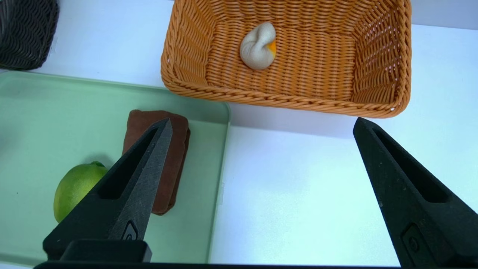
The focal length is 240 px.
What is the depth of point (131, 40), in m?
0.41
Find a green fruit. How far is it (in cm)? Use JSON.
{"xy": [82, 178], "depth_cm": 28.9}
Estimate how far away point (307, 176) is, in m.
0.35
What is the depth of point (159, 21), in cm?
41.7
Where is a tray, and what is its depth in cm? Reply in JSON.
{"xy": [64, 113], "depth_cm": 37.3}
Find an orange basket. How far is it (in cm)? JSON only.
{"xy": [339, 72], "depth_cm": 36.5}
